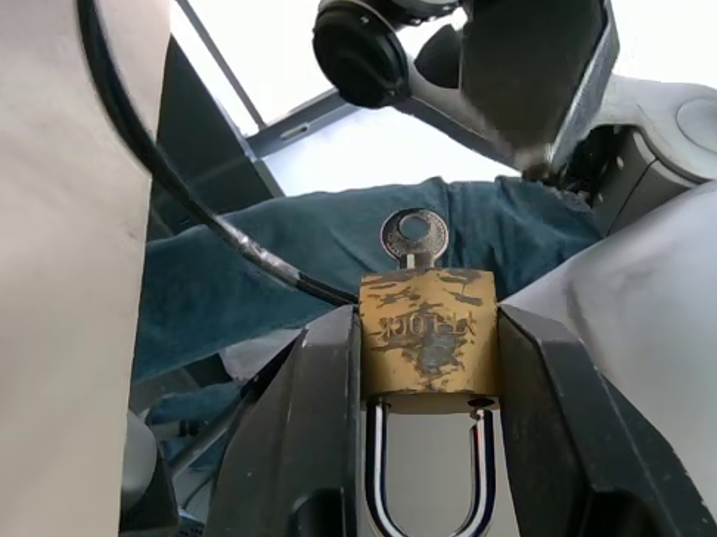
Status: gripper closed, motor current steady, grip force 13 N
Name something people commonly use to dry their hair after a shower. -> A towel
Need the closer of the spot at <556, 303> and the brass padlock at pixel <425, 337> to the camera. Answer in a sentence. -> In the depth comparison of the spot at <556, 303> and the brass padlock at pixel <425, 337>, the closer one is the brass padlock at pixel <425, 337>.
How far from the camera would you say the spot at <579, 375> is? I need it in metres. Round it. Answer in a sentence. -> The spot at <579, 375> is at a depth of 0.07 m.
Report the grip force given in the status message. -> 13 N
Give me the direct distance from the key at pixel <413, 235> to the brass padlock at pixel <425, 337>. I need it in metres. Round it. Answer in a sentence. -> The distance of the key at pixel <413, 235> from the brass padlock at pixel <425, 337> is about 0.02 m.
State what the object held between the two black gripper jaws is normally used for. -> Locking things securely
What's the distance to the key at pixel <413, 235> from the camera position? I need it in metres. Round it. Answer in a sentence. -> As far as I can tell, the key at pixel <413, 235> is 0.11 m from the camera.
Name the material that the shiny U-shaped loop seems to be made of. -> Polished metal, probably steel
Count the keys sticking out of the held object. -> There is one key.
